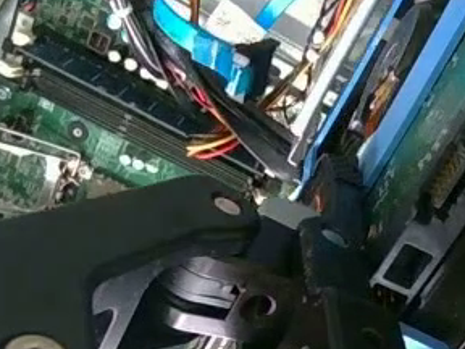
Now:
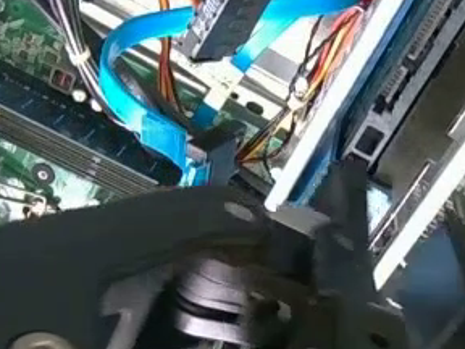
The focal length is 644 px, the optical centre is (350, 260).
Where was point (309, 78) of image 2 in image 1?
[325, 32]
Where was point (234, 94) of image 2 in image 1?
hidden
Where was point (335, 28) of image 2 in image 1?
out of view
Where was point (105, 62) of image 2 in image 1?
out of view
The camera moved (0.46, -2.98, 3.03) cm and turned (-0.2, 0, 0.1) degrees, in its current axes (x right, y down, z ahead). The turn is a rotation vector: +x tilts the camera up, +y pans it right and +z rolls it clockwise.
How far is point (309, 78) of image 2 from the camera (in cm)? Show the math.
Match in image 1: (325, 32)
Lens distortion: small
Corrected for the turn = (325, 32) rotated by (0.2, 0, -0.1) degrees = (325, 30)
Parallax in y = 30 - 78 = -48 px
Pixels from centre = 30 - 260 = -230 px
Depth = (focal length · move down - pixels from centre · move ahead) / parallax = (644 · (-2.98) - (-230) · 3.03) / (-48) = (-1919.12 - (-696.9)) / (-48) = -1222.22 / (-48) = 25.5 cm
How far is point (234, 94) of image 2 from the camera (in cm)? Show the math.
Match in image 1: hidden, so can't triangulate
Depth ≈ 31.9 cm
